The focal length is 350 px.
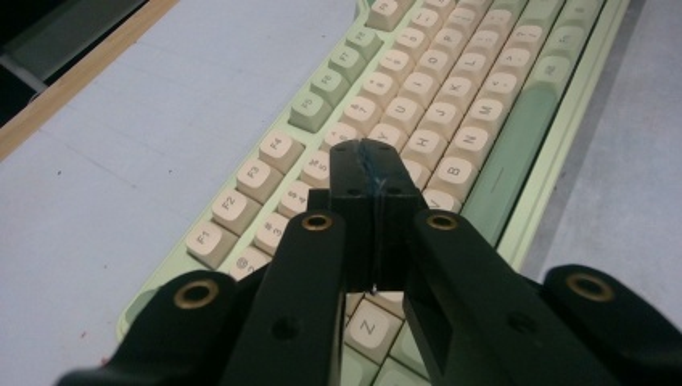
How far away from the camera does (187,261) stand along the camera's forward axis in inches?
6.46

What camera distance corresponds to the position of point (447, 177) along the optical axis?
15.2 cm

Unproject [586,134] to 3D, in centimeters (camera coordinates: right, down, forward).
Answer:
(12.7, -3.1, 18.0)

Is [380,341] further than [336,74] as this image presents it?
No

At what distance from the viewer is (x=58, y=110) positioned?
1.107ft

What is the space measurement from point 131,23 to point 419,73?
0.378 meters

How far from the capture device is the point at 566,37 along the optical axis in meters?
0.179

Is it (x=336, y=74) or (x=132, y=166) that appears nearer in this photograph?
(x=336, y=74)

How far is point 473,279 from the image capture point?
0.059 m

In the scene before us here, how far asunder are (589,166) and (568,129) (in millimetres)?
25

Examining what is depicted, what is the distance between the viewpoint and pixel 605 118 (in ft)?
0.597

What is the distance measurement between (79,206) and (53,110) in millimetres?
163

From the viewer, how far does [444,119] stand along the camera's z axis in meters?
0.169

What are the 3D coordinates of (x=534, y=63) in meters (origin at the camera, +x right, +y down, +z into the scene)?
(0.101, -0.068, 0.181)

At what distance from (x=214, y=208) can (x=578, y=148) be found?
0.600 feet

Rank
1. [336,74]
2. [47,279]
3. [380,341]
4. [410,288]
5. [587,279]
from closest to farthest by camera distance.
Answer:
[587,279]
[410,288]
[380,341]
[336,74]
[47,279]

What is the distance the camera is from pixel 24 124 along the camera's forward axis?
0.341 meters

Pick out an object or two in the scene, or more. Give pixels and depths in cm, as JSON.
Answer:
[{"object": "keyboard", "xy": [451, 105], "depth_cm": 17.2}]
